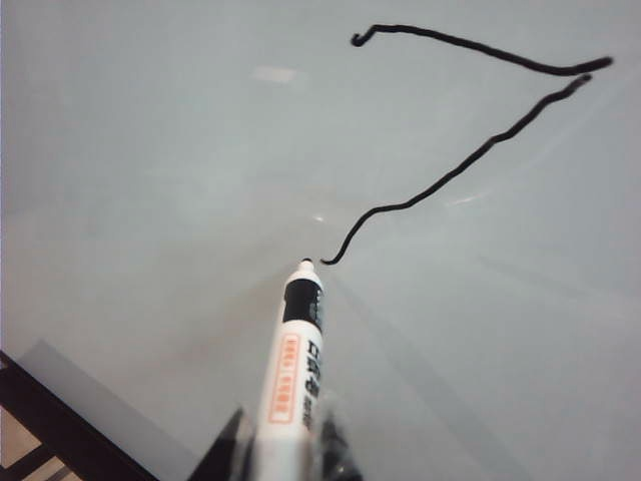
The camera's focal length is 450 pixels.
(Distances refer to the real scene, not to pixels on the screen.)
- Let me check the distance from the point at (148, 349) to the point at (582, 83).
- 31.7 cm.
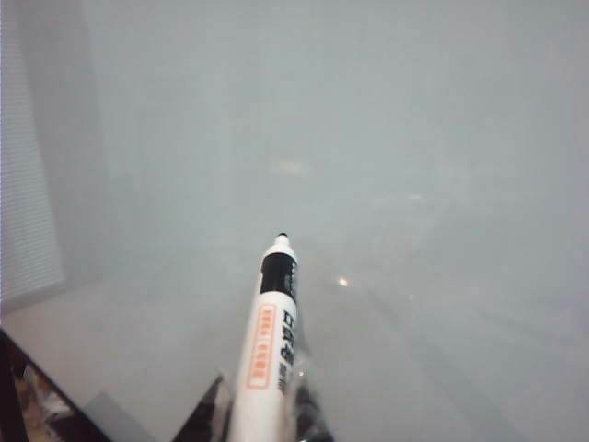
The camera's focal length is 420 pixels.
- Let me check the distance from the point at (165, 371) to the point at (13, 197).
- 30.1 cm.
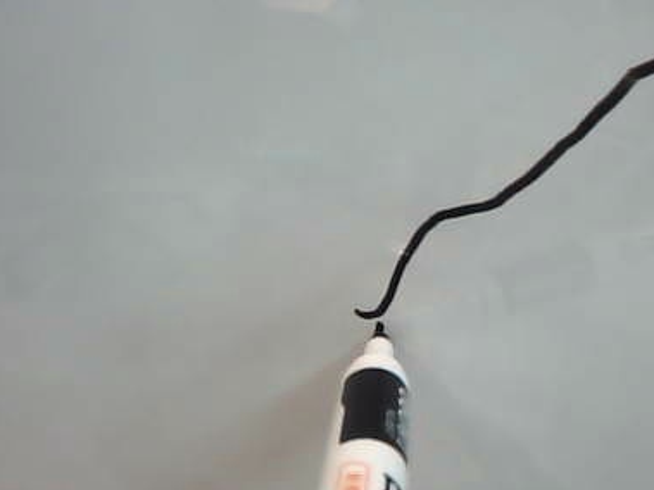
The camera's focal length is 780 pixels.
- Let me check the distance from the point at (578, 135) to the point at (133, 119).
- 13.1 cm.
